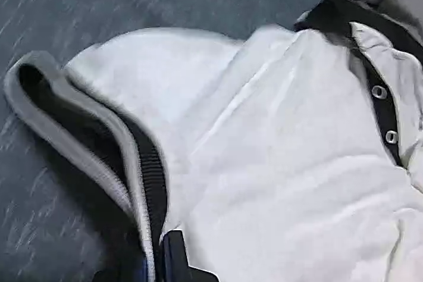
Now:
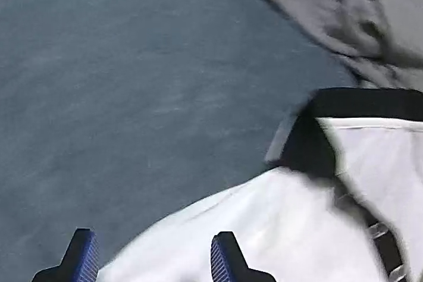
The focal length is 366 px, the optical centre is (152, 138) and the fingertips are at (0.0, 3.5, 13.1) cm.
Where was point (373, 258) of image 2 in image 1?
[373, 116]
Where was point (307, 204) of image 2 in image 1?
[329, 56]
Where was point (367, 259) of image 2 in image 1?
[369, 115]
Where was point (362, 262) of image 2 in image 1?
[365, 115]
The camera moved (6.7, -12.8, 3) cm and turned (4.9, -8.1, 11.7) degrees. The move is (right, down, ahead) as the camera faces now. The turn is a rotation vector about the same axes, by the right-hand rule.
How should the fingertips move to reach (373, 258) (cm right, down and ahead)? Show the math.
In image 1: (373, 116)
Lens distortion: too large to triangulate
Depth by eye: about 23.0 cm
Right of the camera: about 16.8 cm
Down from the camera: about 9.1 cm
Offset = (right, down, depth) - fingertips = (16.8, 9.1, 23.0) - (0.0, 3.5, 13.1) = (16.8, 5.6, 9.9) cm
Between the fingers? no
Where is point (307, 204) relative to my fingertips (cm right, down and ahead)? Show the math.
In image 1: (329, 56)
Lens distortion: too large to triangulate
Depth by eye: about 25.1 cm
Right of the camera: about 11.5 cm
Down from the camera: about 4.9 cm
Offset = (right, down, depth) - fingertips = (11.5, 4.9, 25.1) - (0.0, 3.5, 13.1) = (11.5, 1.4, 12.0) cm
Between the fingers? no
